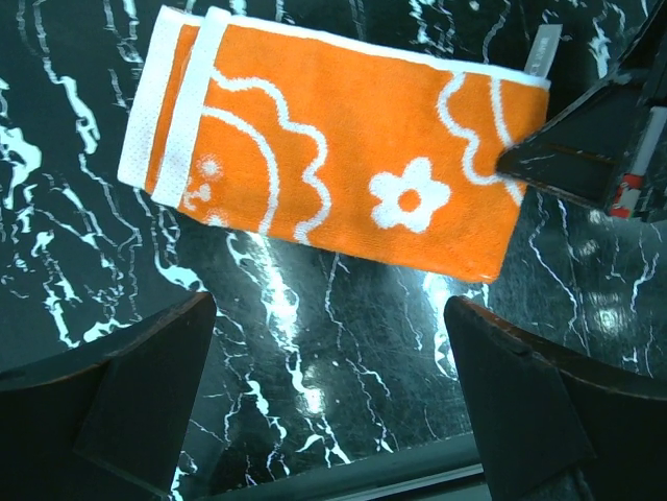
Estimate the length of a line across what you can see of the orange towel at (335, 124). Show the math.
Actual size ≈ 12.9 cm
Endpoints: (309, 245), (354, 41)
Apparent size = √((354 − 309)² + (245 − 41)²) = 209 px
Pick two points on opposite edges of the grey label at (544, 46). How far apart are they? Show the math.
Actual size ≈ 3.5 cm
Endpoints: (535, 76), (552, 25)
Apparent size = √((552 − 535)² + (76 − 25)²) = 54 px
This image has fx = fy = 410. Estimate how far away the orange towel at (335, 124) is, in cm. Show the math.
Distance = focal length × actual size / apparent size = 410 × 12.9 / 209 = 25.3 cm
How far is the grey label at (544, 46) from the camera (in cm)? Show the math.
Distance = focal length × actual size / apparent size = 410 × 3.5 / 54 = 26.6 cm
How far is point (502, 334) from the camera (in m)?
0.104
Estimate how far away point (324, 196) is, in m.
0.261
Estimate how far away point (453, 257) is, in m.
0.264
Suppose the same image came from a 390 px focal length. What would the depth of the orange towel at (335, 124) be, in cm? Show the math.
Distance = focal length × actual size / apparent size = 390 × 12.9 / 209 = 24.1 cm
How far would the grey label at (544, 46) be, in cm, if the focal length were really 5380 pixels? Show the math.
Distance = focal length × actual size / apparent size = 5380 × 3.5 / 54 = 348.7 cm
